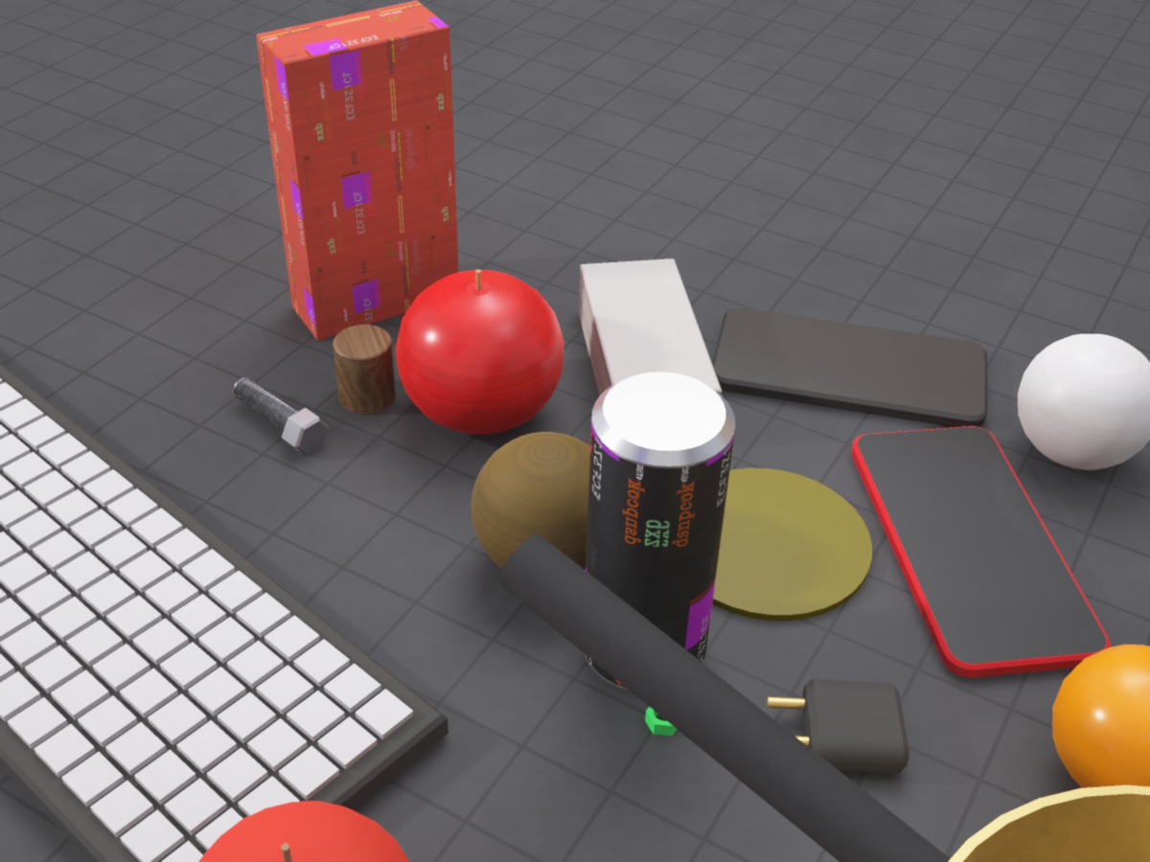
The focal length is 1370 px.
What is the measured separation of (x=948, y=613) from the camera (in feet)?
1.97

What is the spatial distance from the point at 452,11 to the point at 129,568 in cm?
63.4

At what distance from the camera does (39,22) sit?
1052mm

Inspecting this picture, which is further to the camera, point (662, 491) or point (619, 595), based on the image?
point (619, 595)

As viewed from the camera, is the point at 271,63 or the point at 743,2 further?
the point at 743,2

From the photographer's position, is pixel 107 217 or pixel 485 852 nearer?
pixel 485 852

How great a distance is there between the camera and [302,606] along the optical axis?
0.59 m

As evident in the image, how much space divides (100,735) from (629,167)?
524mm

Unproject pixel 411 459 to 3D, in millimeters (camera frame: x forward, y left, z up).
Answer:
(681, 81, -14)

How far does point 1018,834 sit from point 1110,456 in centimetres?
28.0

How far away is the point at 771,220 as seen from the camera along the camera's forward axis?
0.86m

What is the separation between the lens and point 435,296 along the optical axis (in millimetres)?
662

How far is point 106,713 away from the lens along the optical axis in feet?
1.76

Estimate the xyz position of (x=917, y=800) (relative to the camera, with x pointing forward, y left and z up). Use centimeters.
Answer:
(53.6, -13.4, -14.4)

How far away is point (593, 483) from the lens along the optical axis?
51.6cm

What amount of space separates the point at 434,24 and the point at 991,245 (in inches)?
14.71

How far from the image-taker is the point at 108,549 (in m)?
0.61
